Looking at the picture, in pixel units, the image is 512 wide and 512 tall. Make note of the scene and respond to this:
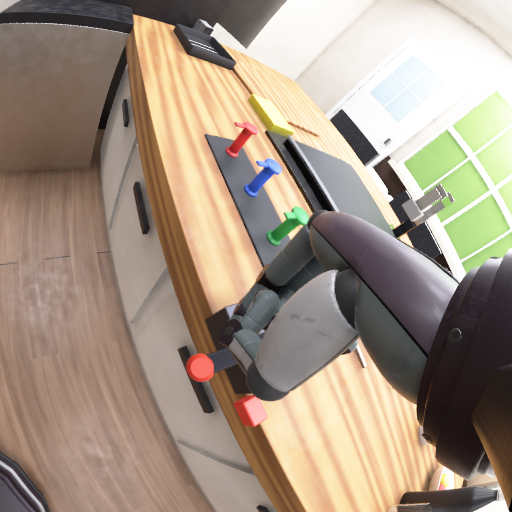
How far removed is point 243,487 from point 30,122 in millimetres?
1661

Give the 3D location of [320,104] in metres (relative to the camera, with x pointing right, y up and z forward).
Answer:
(0.792, 1.861, 2.637)

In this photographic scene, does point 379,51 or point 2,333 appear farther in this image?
point 379,51

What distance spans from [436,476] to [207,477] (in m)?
0.73

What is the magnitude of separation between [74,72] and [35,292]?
38.75 inches

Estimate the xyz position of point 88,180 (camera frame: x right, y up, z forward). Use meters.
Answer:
(-0.981, 0.442, 1.202)

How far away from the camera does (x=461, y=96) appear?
1443 millimetres

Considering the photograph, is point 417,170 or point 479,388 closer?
point 479,388

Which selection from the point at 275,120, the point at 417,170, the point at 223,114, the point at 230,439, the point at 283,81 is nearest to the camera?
the point at 230,439

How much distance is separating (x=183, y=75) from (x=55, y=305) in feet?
3.40

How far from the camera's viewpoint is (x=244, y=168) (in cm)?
51.7

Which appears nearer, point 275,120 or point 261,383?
point 261,383

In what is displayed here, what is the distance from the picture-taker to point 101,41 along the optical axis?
0.62 metres

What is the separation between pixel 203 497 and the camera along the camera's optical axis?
76.4cm

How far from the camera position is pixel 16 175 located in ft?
2.96

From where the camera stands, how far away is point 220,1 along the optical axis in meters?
0.91

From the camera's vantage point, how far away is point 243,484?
1.474ft

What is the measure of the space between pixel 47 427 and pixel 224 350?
1039 millimetres

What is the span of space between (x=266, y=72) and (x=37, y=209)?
1480 millimetres

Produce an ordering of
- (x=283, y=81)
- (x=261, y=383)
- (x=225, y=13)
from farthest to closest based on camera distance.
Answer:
(x=225, y=13) → (x=283, y=81) → (x=261, y=383)

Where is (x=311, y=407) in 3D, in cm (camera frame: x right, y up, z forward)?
(8.5, -23.2, 33.2)

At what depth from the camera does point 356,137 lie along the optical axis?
170.6cm

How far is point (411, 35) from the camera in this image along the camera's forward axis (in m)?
1.60
